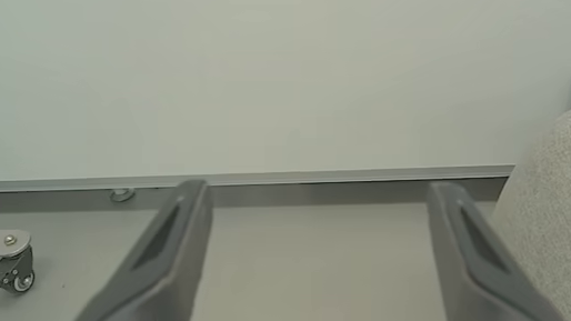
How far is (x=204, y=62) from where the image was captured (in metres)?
0.683

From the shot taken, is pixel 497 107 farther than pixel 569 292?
Yes

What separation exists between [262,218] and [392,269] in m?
0.215

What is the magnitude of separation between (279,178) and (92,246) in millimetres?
296

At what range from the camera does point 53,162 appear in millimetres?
798

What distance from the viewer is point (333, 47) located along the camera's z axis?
65.6 cm

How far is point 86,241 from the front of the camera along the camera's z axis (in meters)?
0.822

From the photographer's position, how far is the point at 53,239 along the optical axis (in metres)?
0.834

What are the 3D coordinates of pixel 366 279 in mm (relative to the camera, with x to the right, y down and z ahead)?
(105, 154, 702)

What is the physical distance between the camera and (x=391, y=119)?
27.98 inches

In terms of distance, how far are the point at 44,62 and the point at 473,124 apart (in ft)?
1.841

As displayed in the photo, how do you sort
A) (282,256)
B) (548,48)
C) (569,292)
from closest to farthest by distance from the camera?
(569,292) < (548,48) < (282,256)

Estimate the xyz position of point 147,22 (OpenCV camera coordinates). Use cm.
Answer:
(-16.6, -16.6, 65.8)

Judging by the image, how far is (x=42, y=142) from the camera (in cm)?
77.9

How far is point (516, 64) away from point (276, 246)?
0.396m

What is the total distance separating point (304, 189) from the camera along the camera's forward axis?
0.864 meters

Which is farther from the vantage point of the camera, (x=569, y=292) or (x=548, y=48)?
(x=548, y=48)

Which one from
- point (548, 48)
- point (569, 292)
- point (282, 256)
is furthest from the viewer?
point (282, 256)

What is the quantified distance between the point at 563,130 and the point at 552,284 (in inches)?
4.85

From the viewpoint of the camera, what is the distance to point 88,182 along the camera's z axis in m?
0.818

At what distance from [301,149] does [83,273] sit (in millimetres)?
351

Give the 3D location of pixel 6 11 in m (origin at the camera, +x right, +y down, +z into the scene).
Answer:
(-0.340, -0.181, 0.662)
